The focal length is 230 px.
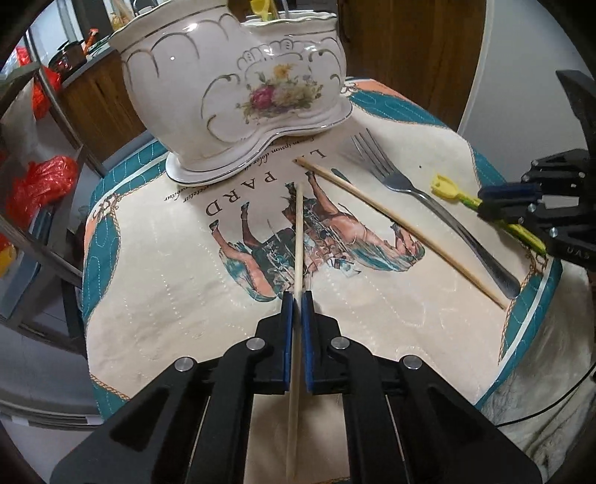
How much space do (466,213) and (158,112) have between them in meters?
0.229

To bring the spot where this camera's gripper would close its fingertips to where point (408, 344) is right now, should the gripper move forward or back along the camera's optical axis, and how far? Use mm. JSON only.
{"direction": "back", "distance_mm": 23}

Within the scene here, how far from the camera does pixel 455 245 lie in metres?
0.132

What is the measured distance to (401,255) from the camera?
0.134 meters

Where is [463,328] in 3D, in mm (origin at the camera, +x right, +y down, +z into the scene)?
(103, 52, 105)

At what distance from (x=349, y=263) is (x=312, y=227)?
0.035 metres

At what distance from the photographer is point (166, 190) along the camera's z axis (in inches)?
7.37

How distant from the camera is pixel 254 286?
135 mm

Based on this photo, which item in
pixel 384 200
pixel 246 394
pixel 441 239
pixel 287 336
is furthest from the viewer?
pixel 384 200

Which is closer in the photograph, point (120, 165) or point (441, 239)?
point (441, 239)

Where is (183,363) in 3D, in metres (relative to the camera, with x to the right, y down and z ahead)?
(-0.037, 0.040, 0.063)

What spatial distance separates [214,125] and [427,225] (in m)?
0.159

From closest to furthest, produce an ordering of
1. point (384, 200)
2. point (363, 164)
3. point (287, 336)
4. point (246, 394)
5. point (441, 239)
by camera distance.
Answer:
point (246, 394), point (287, 336), point (441, 239), point (384, 200), point (363, 164)

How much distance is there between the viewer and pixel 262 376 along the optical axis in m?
0.065

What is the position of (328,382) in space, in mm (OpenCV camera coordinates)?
(10, 43, 61)

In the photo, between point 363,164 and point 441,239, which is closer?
point 441,239

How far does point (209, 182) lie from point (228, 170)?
0.055 ft

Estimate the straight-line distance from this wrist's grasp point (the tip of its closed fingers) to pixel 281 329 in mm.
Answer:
43

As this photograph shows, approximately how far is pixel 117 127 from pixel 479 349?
175.2 cm

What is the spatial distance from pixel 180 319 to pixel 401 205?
171 millimetres

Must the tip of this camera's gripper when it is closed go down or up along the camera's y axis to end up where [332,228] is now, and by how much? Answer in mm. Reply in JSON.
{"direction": "up", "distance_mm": 45}

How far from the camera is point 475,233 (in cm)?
13.4

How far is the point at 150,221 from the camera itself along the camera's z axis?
171 mm

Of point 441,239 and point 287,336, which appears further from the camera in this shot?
point 441,239

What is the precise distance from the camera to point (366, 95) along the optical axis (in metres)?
0.240

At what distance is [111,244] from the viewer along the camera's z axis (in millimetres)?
165

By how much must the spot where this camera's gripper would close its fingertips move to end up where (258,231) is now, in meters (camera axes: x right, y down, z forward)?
(-0.025, -0.044, 0.024)
